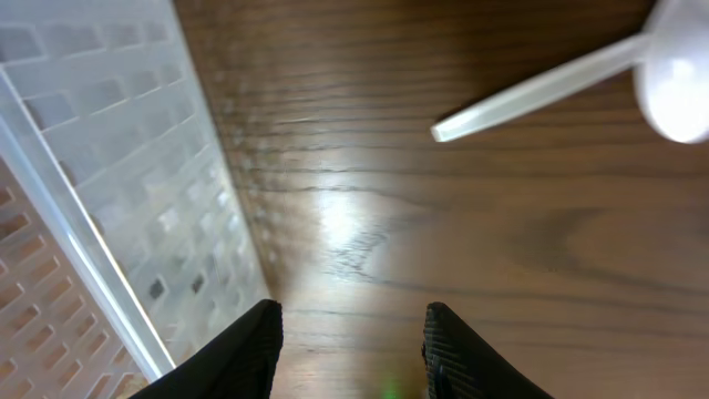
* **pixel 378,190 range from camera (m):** 0.169
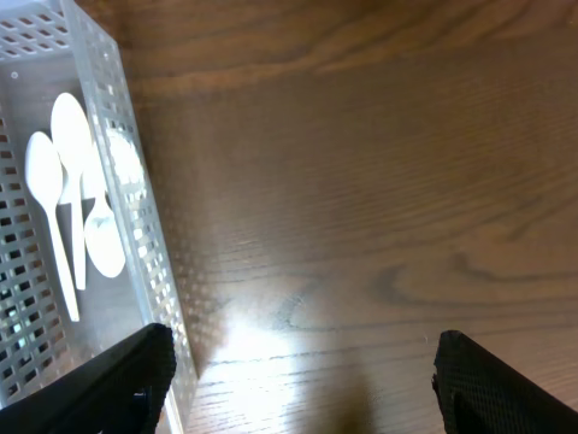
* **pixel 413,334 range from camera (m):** 0.364
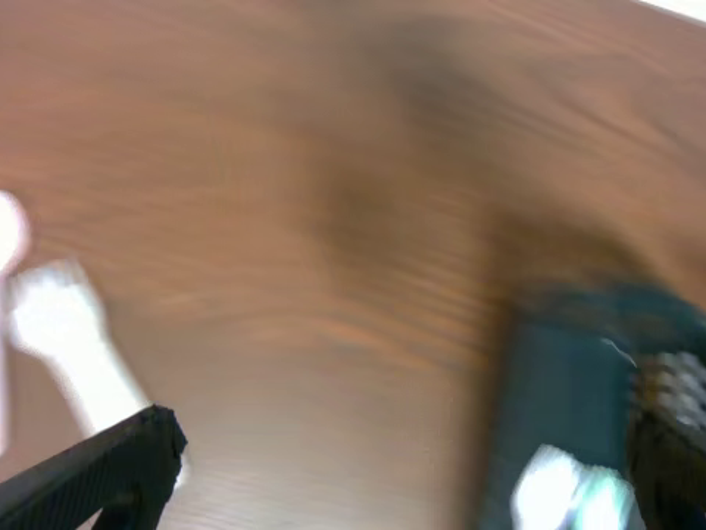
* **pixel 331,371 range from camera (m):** 0.316
